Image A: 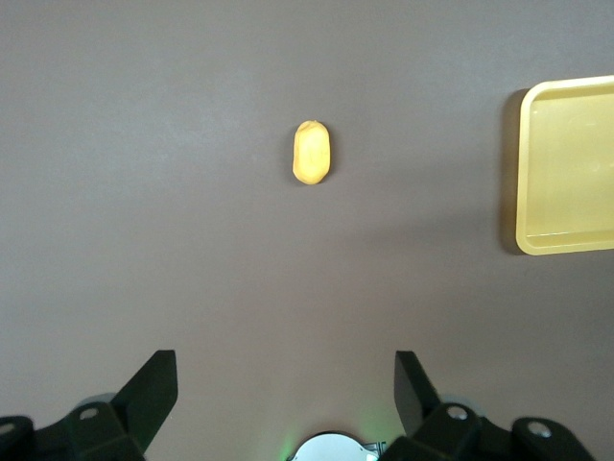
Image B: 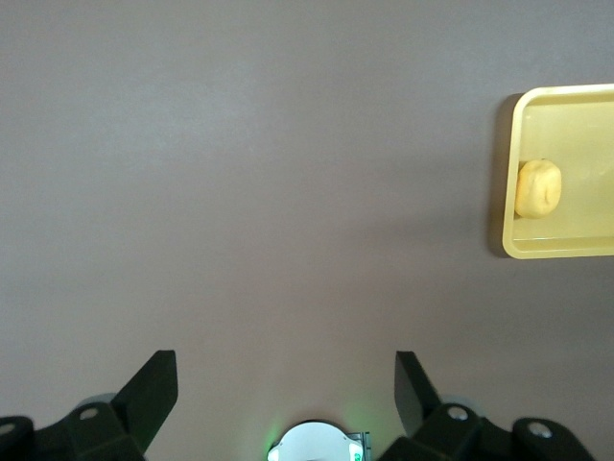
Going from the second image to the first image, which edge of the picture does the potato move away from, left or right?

right

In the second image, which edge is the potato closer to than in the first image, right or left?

right

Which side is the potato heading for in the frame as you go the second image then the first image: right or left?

left

